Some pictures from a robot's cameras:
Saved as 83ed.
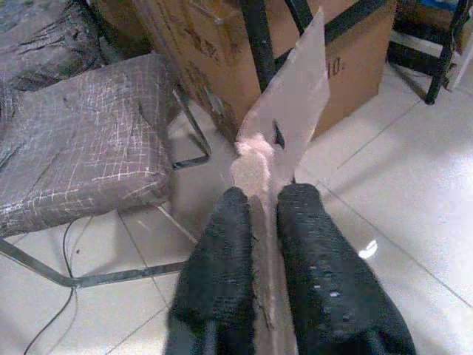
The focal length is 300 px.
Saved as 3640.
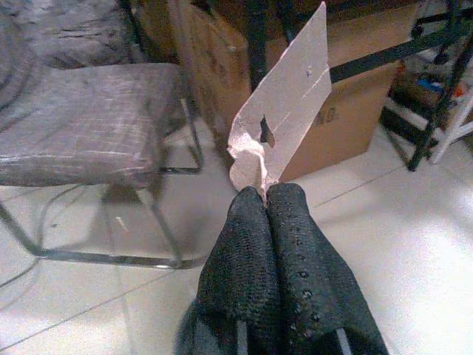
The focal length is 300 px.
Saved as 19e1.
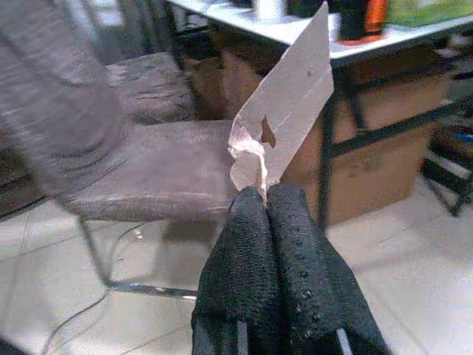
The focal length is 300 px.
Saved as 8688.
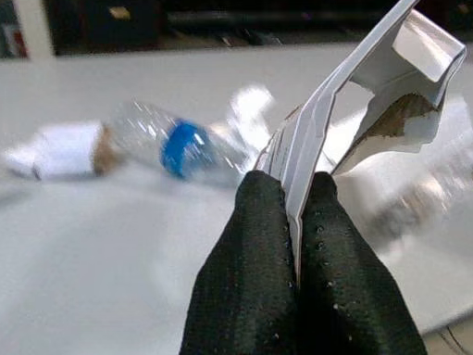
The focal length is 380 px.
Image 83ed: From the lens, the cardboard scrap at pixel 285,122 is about 0.130 meters away.
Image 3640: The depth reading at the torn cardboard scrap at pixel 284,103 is 0.127 meters.
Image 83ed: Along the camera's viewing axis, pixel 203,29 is 0.592 meters out.
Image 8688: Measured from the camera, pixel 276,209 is 0.073 meters away.
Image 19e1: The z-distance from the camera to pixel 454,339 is 0.750 meters.
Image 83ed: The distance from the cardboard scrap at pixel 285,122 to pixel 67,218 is 0.499 meters.
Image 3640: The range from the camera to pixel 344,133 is 0.912 meters.
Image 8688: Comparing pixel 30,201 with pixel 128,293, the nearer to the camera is pixel 128,293.
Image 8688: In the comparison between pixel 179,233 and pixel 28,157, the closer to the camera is pixel 179,233.
